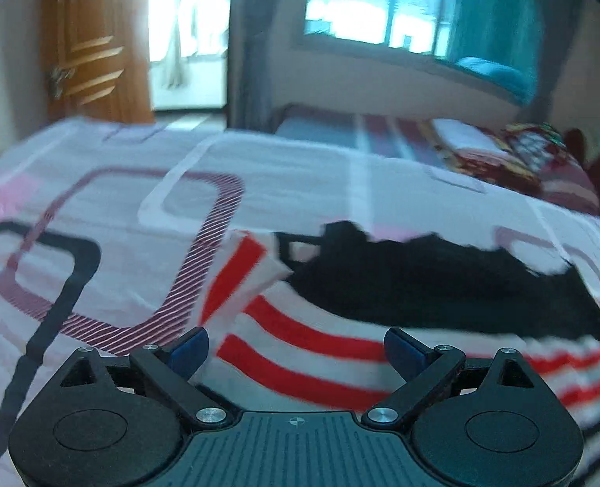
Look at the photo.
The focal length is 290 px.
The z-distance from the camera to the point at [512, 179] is 105.4 cm.
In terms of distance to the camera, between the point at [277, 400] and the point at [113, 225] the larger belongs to the point at [113, 225].
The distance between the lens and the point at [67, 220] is 25.9 cm.
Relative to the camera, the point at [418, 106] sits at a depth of 157.7 cm.
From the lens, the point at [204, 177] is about 34.0 cm away.
